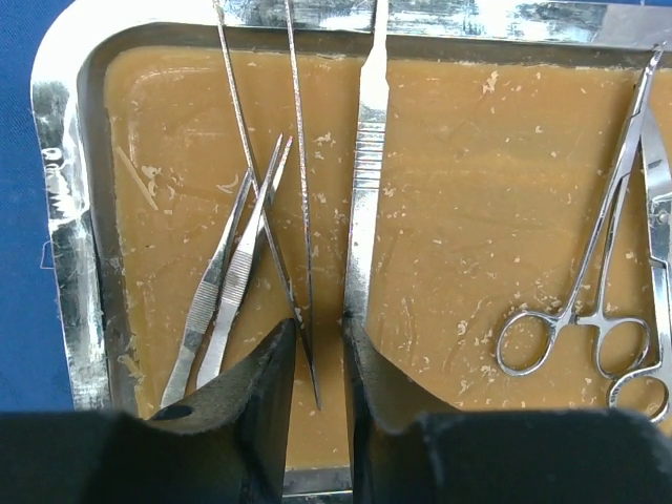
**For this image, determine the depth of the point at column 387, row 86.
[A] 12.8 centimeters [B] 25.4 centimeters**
[A] 12.8 centimeters

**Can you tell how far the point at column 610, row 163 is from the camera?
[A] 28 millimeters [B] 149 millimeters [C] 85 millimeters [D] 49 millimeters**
[B] 149 millimeters

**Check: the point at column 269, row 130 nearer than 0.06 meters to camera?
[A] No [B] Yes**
[A] No

